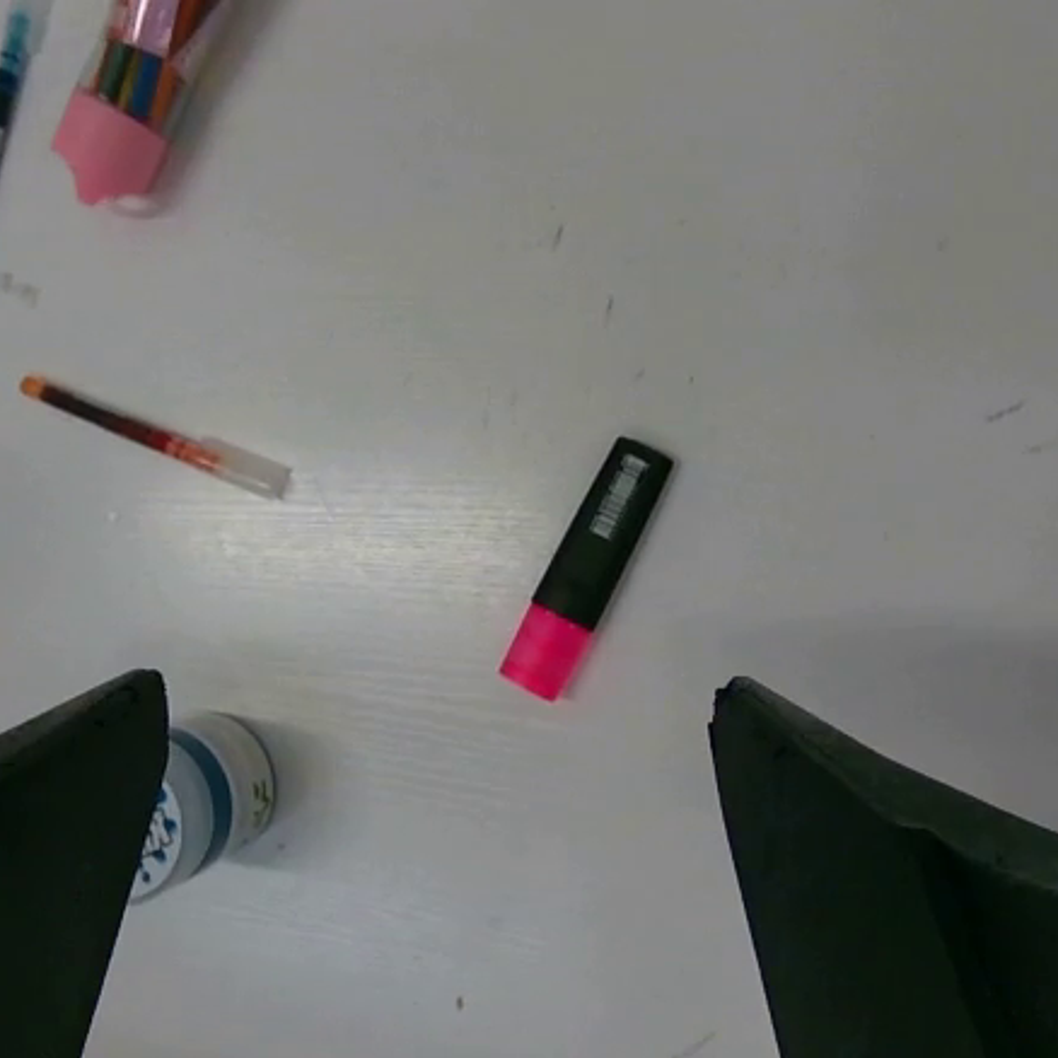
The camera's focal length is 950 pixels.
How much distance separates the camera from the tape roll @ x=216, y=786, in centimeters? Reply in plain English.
The camera sees the tape roll @ x=216, y=786 at a depth of 37.5 centimeters.
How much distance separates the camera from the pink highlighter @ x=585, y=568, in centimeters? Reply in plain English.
The camera sees the pink highlighter @ x=585, y=568 at a depth of 36.5 centimeters.
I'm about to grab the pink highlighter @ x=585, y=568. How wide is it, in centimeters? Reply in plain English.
To fit around the pink highlighter @ x=585, y=568, the fingers should spread 2.7 centimeters.
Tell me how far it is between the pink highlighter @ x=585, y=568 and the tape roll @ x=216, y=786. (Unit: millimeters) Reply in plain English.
As the crow flies, the pink highlighter @ x=585, y=568 to the tape roll @ x=216, y=786 is 169 millimeters.
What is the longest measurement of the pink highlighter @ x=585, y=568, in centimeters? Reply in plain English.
A ruler laid along the pink highlighter @ x=585, y=568 would read about 10.4 centimeters.
